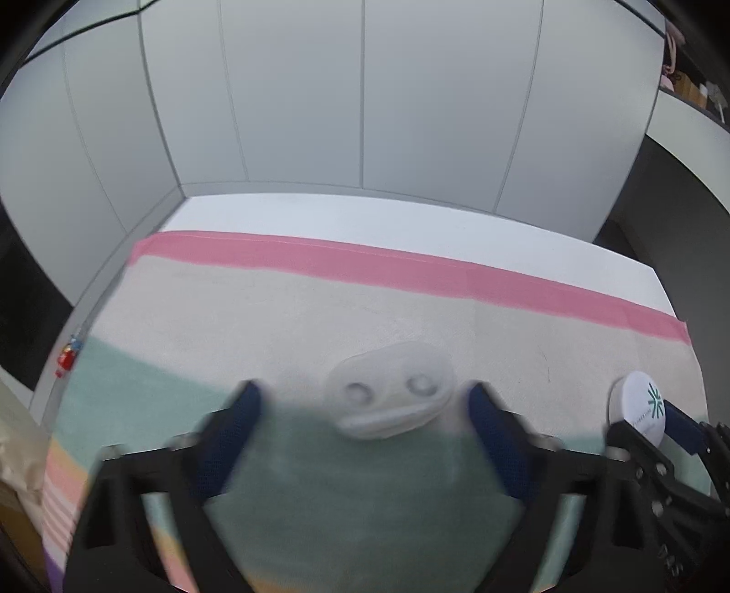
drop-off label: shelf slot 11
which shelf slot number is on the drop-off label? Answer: 11
what depth is the small translucent white case at (390, 397) at
(in mm) Answer: ~114 mm
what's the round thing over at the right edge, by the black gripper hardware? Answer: white disc with a green starburst logo
Order pixel (274, 497) and pixel (392, 164) by distance to the camera: which is closest? Answer: pixel (274, 497)
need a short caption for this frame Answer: Gripper over a striped cloth on a table
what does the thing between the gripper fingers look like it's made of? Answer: translucent white plastic
Hey, which is nearer the camera, pixel (296, 80) or pixel (493, 512)? Answer: pixel (493, 512)
